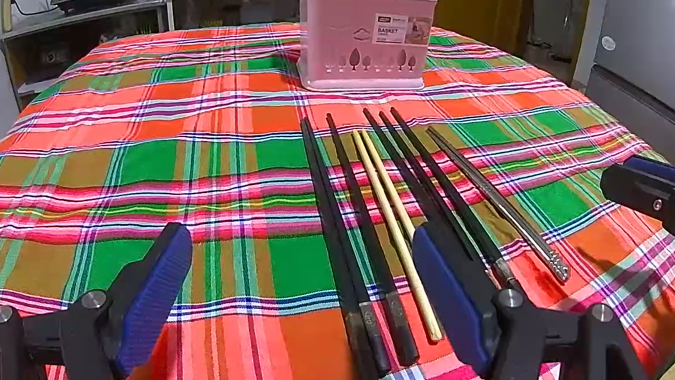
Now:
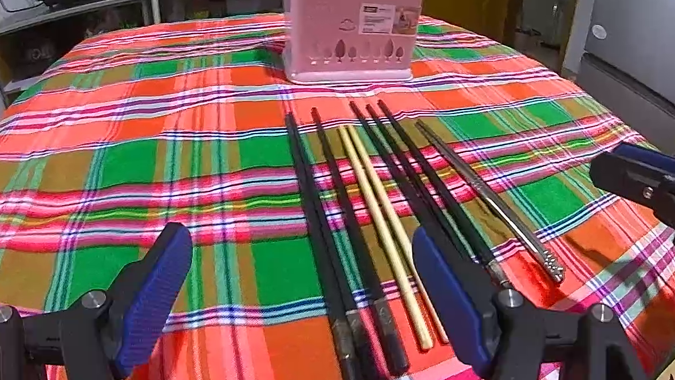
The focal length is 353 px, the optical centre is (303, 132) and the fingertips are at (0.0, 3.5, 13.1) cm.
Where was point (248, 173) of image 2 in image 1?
[265, 174]
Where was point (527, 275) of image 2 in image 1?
[533, 274]
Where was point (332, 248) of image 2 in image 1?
[346, 245]
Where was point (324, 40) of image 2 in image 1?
[340, 49]
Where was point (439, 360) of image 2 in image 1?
[446, 352]
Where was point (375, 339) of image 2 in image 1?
[386, 331]
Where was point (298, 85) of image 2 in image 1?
[313, 91]
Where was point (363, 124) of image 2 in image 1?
[376, 130]
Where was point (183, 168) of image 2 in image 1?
[202, 168]
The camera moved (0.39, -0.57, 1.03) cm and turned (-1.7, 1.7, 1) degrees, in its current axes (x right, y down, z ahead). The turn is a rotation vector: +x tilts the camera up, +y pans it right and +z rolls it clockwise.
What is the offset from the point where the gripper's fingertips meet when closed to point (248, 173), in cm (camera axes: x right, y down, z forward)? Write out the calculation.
In image 1: (265, 174)
Lens distortion: small
Corrected for the turn = (265, 174) rotated by (1.7, -1.7, -1) degrees = (255, 164)
Shift in y = 164 − 173 = -9 px, too small to triangulate
Depth by eye ≈ 24.3 cm
Right of the camera = (x − centre x) × depth / focal length = (248 − 303) × 24.3 / 353 = -3.8 cm
Down from the camera = (y − centre y) × depth / focal length = (173 − 132) × 24.3 / 353 = 2.8 cm
Offset = (right, down, depth) − fingertips = (-3.8, 2.8, 24.3) − (0.0, 3.5, 13.1) = (-3.8, -0.7, 11.2) cm
Between the fingers? no
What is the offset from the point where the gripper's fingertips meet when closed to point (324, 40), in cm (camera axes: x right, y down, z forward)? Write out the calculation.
In image 1: (340, 49)
Lens distortion: small
Corrected for the turn = (340, 49) rotated by (1.7, -1.7, -1) degrees = (328, 38)
Shift in x = 328 − 324 = 4 px, too small to triangulate
Depth by eye ≈ 35.8 cm
Right of the camera ≈ 2.2 cm
Down from the camera ≈ -9.6 cm
Offset = (right, down, depth) − fingertips = (2.2, -9.6, 35.8) − (0.0, 3.5, 13.1) = (2.2, -13.1, 22.7) cm
Between the fingers? no
